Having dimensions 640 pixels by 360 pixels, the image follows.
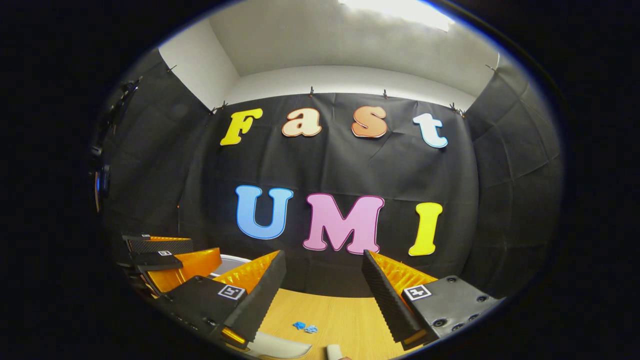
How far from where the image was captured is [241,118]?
2.957 feet

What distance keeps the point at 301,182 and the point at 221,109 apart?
1.023 m

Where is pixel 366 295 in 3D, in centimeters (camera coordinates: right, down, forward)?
(21.7, 60.7, 56.8)

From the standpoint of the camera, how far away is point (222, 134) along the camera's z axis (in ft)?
2.938

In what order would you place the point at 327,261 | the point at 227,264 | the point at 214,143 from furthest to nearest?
the point at 214,143 → the point at 327,261 → the point at 227,264

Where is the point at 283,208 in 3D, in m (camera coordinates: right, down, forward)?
(-0.173, 0.127, 0.718)

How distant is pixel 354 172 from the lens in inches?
28.04

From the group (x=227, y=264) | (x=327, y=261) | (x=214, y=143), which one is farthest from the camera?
(x=214, y=143)

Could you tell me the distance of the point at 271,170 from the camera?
2.534 feet

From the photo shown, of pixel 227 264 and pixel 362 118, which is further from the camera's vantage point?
pixel 362 118

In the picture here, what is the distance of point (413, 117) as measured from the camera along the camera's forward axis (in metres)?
0.741

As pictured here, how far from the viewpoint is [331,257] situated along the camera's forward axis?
2.090ft

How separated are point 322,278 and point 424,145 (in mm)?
904

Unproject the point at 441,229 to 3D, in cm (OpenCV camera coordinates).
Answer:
(58.0, 24.8, 58.2)

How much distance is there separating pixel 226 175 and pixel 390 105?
1.072 m

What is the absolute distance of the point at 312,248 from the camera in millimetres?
655

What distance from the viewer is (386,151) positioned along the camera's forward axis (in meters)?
0.715

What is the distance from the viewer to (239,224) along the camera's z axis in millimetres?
728

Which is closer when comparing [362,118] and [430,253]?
[430,253]

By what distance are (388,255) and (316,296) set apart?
0.421m

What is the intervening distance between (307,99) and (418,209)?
36.89 inches

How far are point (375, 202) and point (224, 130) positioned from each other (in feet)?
3.507
